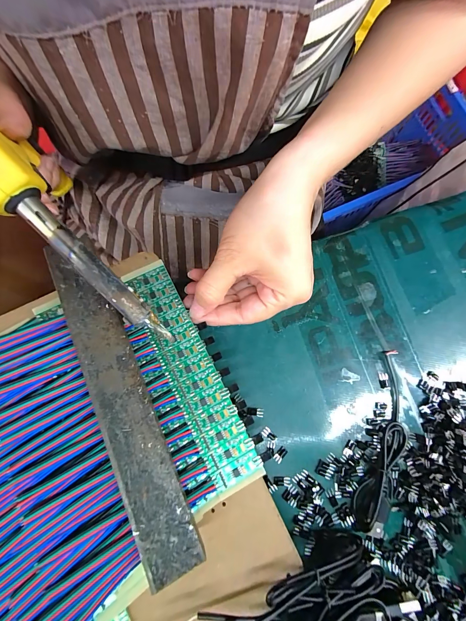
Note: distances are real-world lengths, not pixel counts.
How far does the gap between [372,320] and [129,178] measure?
0.852 ft

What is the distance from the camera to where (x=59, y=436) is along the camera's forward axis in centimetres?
16.4

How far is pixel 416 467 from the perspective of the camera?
0.20 meters

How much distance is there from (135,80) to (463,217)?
0.28 metres

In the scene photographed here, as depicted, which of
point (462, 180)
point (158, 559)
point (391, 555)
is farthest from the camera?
point (462, 180)

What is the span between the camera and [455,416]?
0.21 meters

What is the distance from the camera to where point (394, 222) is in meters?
0.24

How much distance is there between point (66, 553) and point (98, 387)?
3.44 inches

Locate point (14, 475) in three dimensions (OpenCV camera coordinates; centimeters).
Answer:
(-12.3, 9.4, 15.3)

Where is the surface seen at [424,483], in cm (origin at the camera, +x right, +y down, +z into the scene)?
(14.1, 12.7, 19.9)

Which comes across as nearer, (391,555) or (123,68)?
(123,68)

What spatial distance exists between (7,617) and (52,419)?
0.09 metres

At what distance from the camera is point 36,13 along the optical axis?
124mm

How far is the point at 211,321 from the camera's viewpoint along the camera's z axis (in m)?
0.20

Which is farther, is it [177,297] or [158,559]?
[177,297]

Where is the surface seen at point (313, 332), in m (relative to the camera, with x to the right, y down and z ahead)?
(0.068, 0.019, 0.228)

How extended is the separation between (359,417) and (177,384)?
145 millimetres

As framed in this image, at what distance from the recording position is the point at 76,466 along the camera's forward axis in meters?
0.16

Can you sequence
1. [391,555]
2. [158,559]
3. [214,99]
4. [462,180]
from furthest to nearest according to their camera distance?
[462,180]
[391,555]
[214,99]
[158,559]

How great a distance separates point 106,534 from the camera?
0.15m

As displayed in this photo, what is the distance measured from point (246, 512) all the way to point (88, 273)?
6.97 inches

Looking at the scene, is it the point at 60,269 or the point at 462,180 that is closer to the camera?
the point at 60,269

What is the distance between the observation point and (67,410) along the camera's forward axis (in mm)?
168
